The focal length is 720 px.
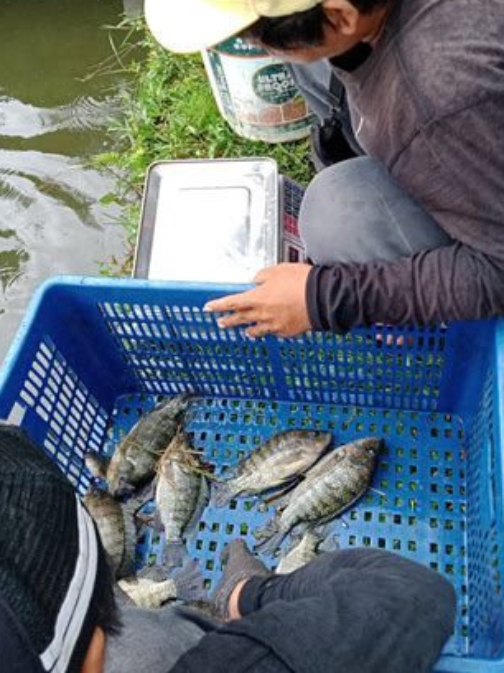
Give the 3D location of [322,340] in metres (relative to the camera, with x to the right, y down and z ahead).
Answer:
(0.22, 0.01, 2.28)

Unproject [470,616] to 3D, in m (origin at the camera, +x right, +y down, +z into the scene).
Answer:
(0.65, 0.82, 2.19)

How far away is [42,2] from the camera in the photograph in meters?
5.06

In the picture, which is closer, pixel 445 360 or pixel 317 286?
pixel 317 286

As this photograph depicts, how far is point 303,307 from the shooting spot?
195 centimetres

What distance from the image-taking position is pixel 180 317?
89.7 inches

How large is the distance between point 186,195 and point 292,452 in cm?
105

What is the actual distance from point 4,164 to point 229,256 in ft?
6.99

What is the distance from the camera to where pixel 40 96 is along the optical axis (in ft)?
14.6

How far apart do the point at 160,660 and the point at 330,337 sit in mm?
1007

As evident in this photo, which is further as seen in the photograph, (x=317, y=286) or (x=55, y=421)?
(x=55, y=421)

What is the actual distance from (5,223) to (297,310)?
8.17 feet

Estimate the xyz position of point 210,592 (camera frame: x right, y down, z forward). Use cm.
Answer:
(-13, 81, 238)

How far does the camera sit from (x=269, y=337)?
2.29 meters

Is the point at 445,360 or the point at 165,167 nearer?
the point at 445,360

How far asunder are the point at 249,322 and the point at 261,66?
3.69ft

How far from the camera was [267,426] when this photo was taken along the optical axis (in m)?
2.64

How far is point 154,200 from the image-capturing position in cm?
274

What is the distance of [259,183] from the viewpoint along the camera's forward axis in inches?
108

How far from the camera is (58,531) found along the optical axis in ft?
3.76

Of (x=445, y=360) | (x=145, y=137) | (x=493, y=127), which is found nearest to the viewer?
(x=493, y=127)

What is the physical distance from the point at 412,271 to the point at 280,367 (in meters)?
0.74

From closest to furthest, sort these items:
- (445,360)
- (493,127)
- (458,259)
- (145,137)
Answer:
(493,127)
(458,259)
(445,360)
(145,137)
